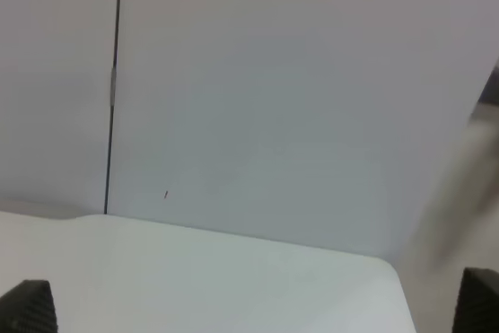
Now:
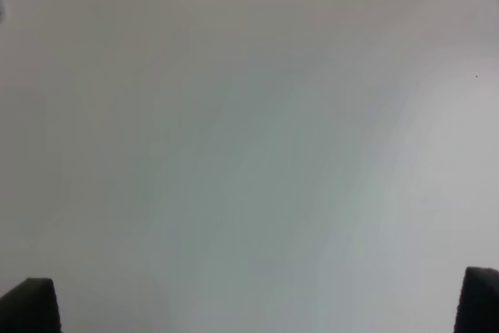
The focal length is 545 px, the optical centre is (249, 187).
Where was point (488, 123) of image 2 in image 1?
out of view
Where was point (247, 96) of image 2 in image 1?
out of view
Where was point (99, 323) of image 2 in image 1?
out of view
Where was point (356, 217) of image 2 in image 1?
out of view
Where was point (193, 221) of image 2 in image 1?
out of view
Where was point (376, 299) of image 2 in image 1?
out of view
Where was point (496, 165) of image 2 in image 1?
out of view
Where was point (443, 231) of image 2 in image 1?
out of view
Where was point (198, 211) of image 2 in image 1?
out of view
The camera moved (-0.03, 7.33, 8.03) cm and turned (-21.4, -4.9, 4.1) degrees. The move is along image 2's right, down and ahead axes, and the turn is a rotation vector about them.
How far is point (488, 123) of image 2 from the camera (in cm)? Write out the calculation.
Same point in image 1: out of view, so can't triangulate
Depth by eye ≈ 41.6 cm
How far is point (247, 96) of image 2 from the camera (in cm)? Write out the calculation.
Same point in image 1: out of view, so can't triangulate
Depth by eye ≈ 38.6 cm
